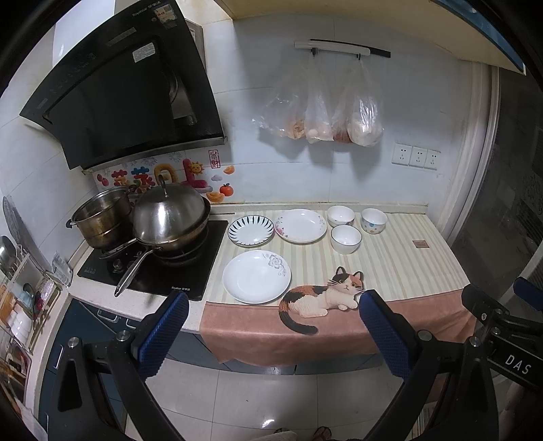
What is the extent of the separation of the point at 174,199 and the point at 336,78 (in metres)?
0.71

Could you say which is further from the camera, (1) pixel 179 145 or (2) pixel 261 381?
(2) pixel 261 381

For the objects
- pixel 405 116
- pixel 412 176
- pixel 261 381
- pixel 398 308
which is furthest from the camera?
pixel 261 381

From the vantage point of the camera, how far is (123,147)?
57.1 cm

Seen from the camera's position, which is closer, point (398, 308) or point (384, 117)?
point (398, 308)

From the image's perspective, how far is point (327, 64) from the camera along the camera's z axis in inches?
21.80

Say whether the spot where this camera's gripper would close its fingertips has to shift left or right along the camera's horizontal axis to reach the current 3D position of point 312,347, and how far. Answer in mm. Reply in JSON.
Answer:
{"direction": "right", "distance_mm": 117}

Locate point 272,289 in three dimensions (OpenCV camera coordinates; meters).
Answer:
(0.000, 0.191, 0.638)

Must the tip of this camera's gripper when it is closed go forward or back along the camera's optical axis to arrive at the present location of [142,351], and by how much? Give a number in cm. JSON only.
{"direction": "back", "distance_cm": 6.6}

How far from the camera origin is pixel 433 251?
714 mm

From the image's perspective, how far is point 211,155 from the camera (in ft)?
2.65

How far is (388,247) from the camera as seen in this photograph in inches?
29.64

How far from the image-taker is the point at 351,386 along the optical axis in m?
0.94

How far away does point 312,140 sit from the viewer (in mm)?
677

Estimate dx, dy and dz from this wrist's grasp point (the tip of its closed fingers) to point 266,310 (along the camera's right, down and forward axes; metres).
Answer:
(-0.018, 0.205, 0.450)

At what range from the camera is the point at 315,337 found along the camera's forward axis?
1.675 feet

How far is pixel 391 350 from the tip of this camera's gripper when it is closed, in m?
0.08

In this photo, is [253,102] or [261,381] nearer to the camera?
[253,102]

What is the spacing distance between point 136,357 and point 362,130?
0.74 meters

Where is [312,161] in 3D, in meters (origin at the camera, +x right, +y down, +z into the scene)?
(0.166, -0.280, 0.816)

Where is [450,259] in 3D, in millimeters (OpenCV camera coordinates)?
(797, 134, 670)

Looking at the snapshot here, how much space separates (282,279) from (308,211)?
383 mm

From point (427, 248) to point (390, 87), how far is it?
0.69 m

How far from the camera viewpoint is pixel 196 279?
671mm

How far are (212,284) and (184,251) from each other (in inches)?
6.21

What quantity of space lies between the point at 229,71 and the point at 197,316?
2.763 feet

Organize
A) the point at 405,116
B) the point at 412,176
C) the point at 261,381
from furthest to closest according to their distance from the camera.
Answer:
1. the point at 261,381
2. the point at 412,176
3. the point at 405,116
